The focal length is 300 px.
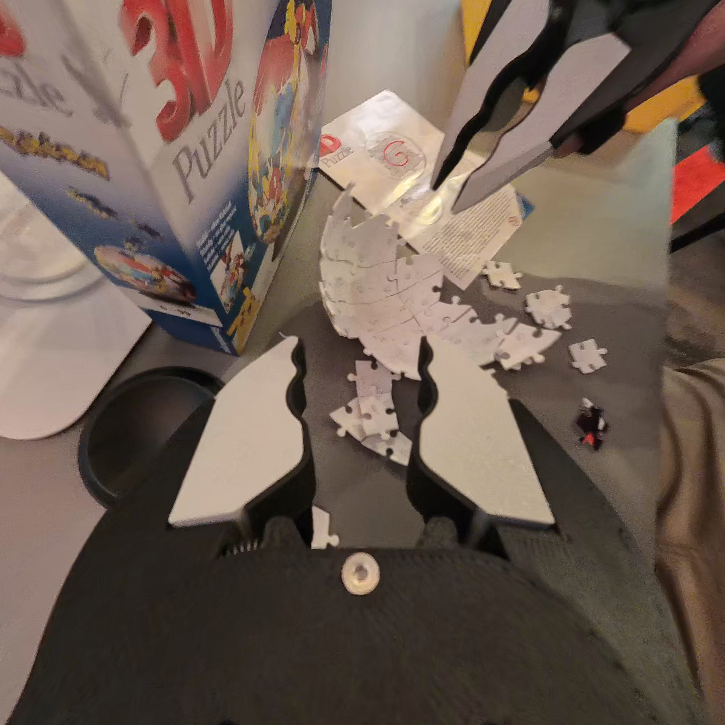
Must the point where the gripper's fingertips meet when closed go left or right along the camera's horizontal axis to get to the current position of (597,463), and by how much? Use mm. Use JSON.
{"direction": "right", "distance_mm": 187}

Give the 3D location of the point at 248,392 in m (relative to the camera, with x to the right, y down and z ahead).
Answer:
(-0.035, 0.009, 0.093)

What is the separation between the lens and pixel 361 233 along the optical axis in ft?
0.709

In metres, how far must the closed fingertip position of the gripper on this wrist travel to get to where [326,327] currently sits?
0.098

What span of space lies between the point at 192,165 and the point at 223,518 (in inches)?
4.11

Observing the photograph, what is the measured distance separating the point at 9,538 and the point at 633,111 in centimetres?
70.9

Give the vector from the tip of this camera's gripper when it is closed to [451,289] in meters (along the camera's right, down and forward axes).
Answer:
(0.078, -0.055, 0.127)

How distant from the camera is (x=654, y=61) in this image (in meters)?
0.134

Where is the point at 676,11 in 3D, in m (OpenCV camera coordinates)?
(0.131, -0.147, 0.127)

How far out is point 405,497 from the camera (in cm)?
20.7

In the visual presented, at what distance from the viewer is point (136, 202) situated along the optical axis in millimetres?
90

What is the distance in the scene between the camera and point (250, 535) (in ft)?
0.212

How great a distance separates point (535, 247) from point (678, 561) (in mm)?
296

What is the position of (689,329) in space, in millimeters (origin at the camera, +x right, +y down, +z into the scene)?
(1435, -145, 1334)

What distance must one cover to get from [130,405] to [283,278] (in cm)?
13.3

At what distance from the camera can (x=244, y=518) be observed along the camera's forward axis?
6.1 cm

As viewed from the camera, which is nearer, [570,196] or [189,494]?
[189,494]

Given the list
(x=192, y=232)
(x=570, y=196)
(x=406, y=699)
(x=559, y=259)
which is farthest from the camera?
(x=570, y=196)

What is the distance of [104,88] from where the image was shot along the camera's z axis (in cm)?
6.2

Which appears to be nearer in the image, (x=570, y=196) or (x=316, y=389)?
(x=316, y=389)

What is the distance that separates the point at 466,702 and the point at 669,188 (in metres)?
0.576

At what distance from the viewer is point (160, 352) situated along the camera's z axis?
8.09 inches

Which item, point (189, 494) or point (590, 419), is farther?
point (590, 419)

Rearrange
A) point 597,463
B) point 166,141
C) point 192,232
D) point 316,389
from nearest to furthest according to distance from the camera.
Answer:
point 166,141, point 192,232, point 316,389, point 597,463

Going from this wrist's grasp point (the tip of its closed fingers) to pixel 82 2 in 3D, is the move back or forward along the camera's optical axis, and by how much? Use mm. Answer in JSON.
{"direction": "back", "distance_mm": 89}

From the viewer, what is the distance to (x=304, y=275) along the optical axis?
24.5cm

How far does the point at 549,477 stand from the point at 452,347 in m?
0.058
